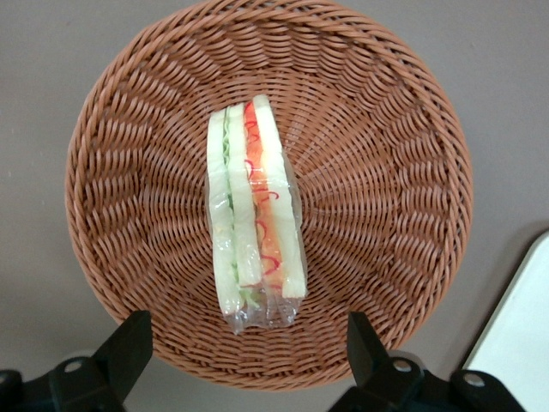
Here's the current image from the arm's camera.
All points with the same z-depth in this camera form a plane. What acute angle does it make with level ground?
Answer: 12°
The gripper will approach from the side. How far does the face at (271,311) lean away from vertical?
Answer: 76°
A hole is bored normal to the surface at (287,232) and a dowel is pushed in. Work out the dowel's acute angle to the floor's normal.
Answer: 43°
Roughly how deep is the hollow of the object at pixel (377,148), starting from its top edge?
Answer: 5 centimeters
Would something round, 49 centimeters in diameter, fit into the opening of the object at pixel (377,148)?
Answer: No
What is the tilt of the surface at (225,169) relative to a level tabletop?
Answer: 43°
